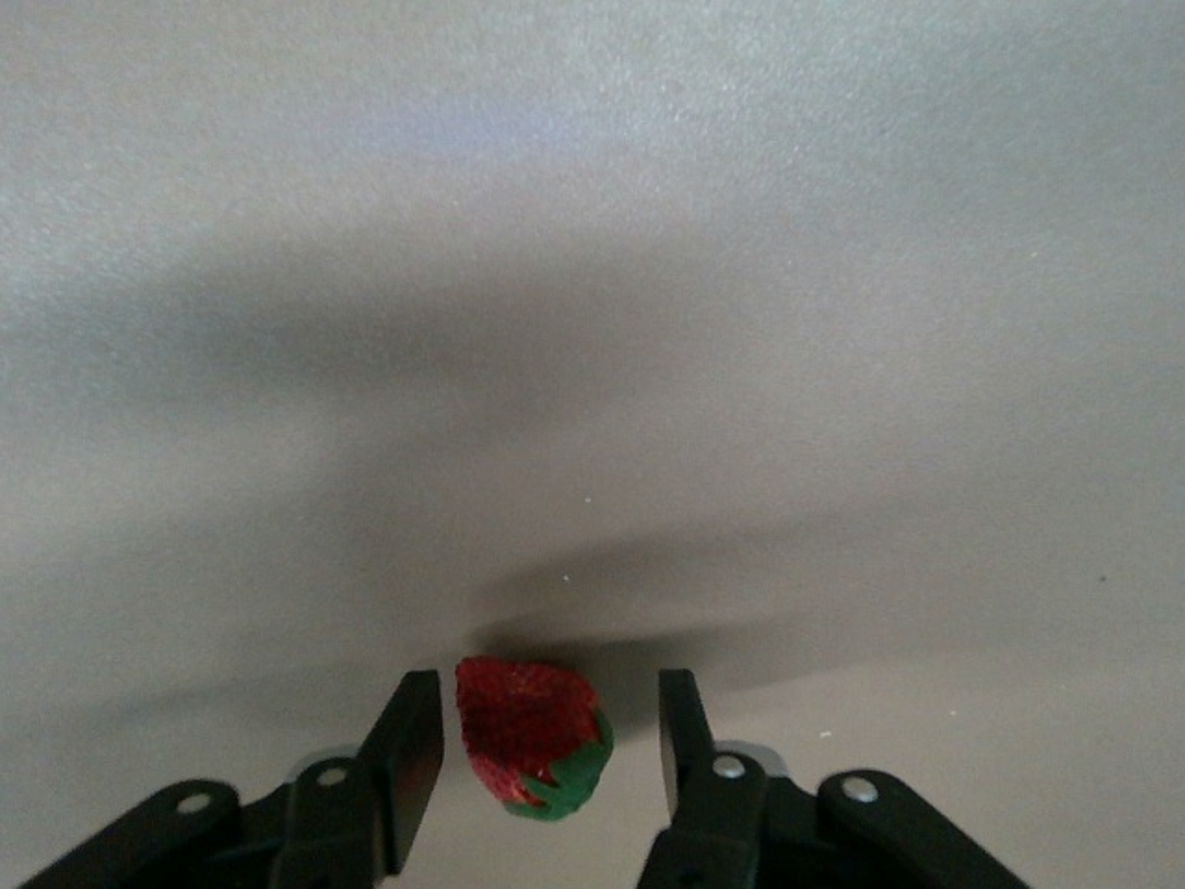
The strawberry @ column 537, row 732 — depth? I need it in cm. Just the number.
14.9
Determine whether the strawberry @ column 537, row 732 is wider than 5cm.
No.
